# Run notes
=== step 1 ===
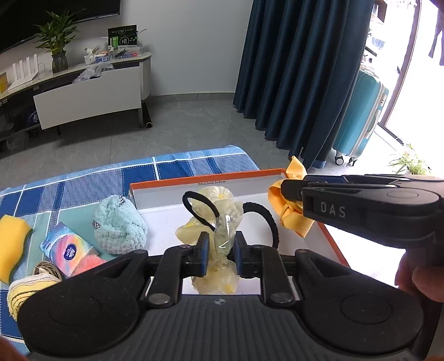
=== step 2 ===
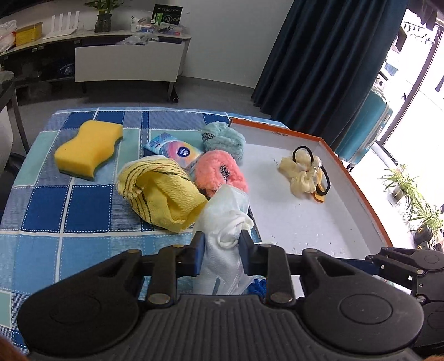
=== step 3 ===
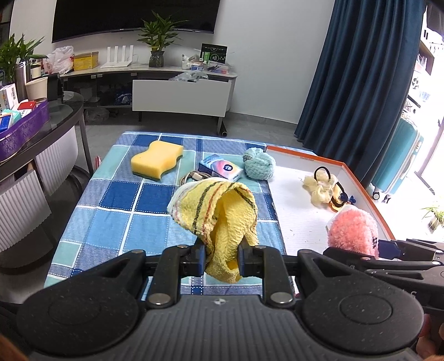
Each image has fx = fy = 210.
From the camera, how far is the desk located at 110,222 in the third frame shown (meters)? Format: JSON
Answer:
{"answer_m": 0.252}
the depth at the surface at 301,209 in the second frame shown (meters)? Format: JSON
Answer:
{"answer_m": 0.280}
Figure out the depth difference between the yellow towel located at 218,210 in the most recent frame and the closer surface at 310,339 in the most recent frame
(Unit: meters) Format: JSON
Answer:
{"answer_m": 0.086}
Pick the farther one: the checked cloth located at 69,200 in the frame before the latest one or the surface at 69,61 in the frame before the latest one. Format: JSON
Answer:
{"answer": "surface at 69,61 in the frame before the latest one"}
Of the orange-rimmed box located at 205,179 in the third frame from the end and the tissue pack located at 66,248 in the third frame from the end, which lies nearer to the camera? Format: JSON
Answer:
{"answer": "tissue pack"}
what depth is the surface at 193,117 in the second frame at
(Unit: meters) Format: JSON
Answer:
{"answer_m": 0.375}
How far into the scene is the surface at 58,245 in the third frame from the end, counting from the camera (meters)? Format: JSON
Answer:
{"answer_m": 0.171}
